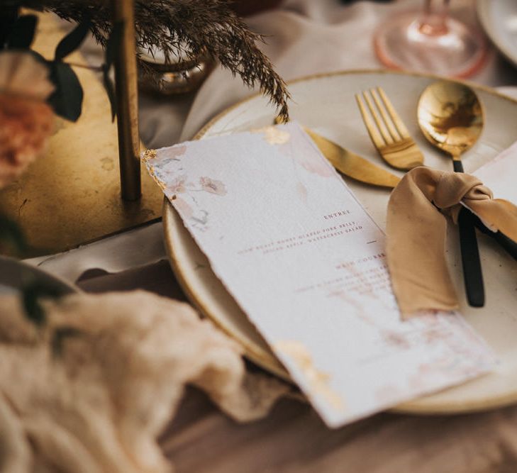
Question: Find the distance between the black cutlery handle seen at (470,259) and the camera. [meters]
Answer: about 0.568 meters

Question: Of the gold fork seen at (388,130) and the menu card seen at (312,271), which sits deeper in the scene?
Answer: the gold fork

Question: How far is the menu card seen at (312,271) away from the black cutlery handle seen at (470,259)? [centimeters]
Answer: about 9.9 centimeters

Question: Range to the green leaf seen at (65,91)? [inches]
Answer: about 21.0 inches

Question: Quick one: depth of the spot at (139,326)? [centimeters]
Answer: about 48.6 centimeters

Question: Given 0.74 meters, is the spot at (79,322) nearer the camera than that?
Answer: yes

